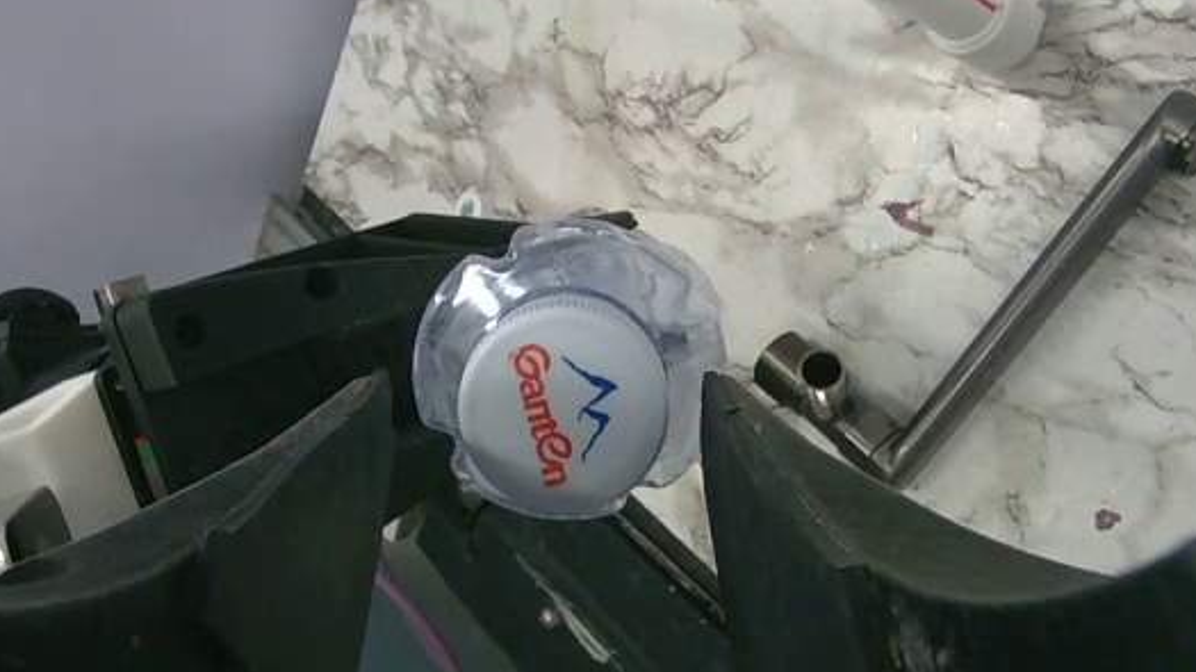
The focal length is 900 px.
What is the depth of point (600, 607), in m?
0.522
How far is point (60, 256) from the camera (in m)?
0.730
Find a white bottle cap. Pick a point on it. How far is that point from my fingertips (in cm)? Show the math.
Where the fingertips would meet: at (543, 394), depth ≈ 14.9 cm
White bottle cap: at (563, 383), depth ≈ 13.0 cm
Forward = object depth - fingertip depth = 13.0 - 14.9 = -1.9 cm
Right of the fingertips ≈ 0.4 cm
Down from the fingertips ≈ -0.4 cm
Straight-line distance = sqrt(forward^2 + right^2 + down^2) = sqrt((-1.9)^2 + 0.4^2 + (-0.4)^2) = 2.0 cm
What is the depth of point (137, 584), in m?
0.068
